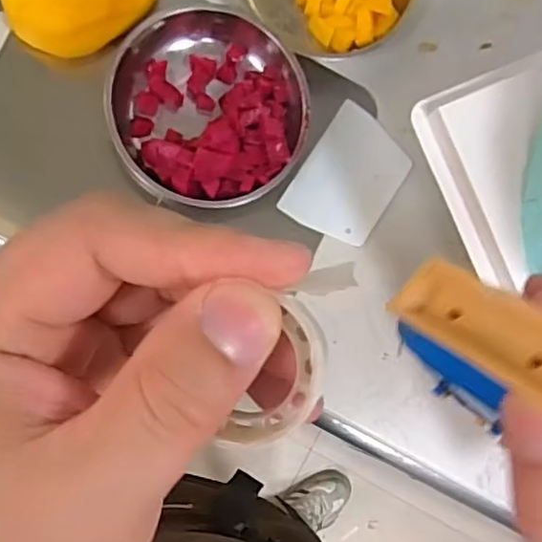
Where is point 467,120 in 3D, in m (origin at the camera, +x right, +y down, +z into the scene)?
(0.149, -0.112, 0.504)

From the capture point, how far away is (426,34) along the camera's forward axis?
2.285 ft

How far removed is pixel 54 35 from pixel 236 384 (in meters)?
0.543

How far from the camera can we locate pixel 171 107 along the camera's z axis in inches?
24.78

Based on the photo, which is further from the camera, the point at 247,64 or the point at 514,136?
the point at 247,64

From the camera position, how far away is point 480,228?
507 millimetres

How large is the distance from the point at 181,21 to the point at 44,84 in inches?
5.76

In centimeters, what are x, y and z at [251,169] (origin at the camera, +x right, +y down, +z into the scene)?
(-2.0, -9.2, 59.8)

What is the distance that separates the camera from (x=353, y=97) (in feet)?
2.197

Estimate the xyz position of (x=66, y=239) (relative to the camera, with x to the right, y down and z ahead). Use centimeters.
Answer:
(-4.3, -0.6, 13.0)

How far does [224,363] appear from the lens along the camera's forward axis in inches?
5.00

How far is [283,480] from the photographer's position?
1.266m

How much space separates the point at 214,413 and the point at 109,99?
1.650 ft

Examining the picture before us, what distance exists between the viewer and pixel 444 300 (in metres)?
0.161

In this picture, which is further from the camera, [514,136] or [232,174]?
[232,174]

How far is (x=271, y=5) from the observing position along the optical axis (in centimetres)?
65.7

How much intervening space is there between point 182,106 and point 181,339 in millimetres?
544

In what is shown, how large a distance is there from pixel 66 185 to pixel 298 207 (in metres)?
0.245

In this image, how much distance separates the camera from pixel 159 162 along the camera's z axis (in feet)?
1.918

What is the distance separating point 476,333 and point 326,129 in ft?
1.750
